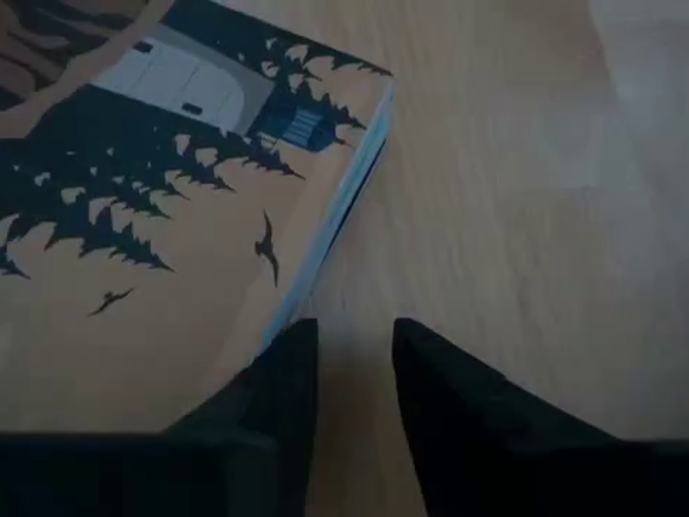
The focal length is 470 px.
Is point (x=577, y=230) less than 70 millimeters away from where the picture was taken?
no

Is point (x=299, y=310) less than 70 millimeters away from where the picture was taken?
no

Is point (x=531, y=434) less than 100 millimeters away from where the picture was taken?
yes

Is point (x=586, y=418) less than 210 millimeters away from where the picture was taken?
yes

